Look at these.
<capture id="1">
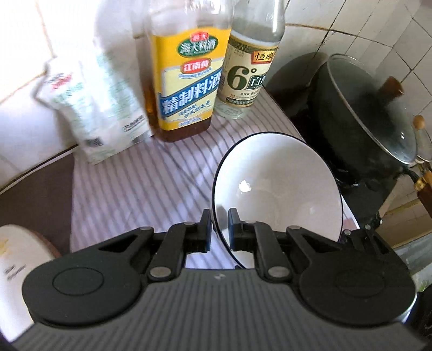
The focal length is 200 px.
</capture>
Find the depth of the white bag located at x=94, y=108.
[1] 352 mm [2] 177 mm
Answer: 2
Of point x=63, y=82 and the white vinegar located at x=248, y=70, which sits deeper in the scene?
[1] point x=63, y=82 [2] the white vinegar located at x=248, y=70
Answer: 2
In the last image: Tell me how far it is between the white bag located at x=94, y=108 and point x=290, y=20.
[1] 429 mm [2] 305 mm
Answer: 2
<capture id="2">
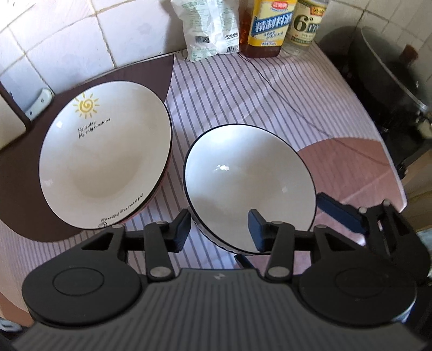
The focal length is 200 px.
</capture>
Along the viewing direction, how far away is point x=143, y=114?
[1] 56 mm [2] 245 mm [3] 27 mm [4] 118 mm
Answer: 2
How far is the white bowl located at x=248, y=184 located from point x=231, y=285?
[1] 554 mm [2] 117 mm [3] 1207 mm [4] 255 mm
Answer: 2
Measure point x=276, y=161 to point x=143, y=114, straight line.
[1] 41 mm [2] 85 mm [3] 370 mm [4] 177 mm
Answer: 4
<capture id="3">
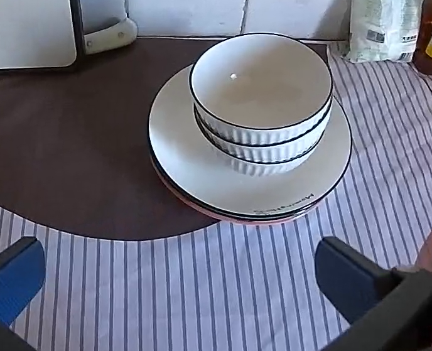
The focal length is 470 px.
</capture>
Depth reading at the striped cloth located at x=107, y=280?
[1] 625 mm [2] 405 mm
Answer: 2
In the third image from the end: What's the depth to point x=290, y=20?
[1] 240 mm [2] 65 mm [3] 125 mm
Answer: 1
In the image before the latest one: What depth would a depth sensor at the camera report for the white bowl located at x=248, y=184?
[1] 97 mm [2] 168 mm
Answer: 2
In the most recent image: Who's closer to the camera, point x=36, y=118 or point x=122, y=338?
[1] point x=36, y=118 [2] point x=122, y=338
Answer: 2
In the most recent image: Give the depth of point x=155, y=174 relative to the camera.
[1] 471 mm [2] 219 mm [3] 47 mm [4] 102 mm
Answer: 1
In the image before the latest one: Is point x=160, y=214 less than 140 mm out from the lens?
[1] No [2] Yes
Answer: 1
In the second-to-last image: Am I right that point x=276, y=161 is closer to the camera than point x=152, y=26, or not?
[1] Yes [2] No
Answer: 1
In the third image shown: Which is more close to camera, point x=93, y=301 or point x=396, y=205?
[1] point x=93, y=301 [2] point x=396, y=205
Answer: 1
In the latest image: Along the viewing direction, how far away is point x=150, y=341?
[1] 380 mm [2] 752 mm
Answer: 1
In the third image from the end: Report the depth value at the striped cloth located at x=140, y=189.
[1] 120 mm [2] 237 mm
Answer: 2
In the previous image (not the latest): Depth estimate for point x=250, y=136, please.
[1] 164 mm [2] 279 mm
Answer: 1
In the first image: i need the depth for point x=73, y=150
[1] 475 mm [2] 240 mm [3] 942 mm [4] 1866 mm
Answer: 2
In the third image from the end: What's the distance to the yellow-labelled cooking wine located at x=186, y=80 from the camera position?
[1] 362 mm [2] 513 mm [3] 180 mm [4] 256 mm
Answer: 3
